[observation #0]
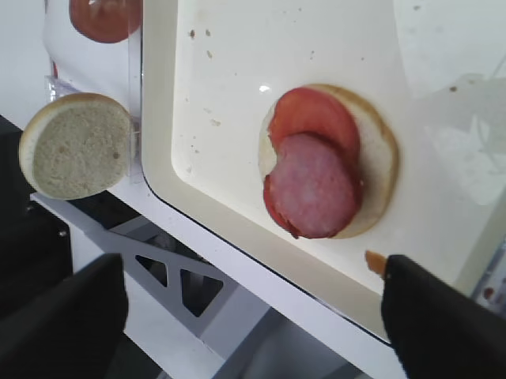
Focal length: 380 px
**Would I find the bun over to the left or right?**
left

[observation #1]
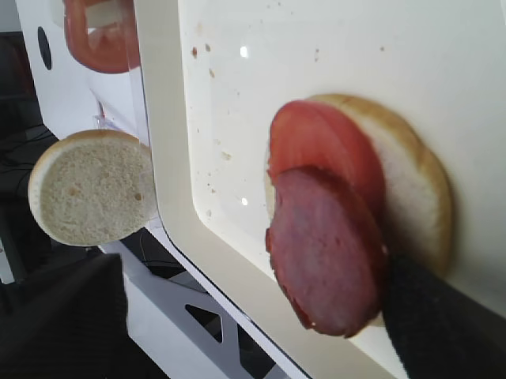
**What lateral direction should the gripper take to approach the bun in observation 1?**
right

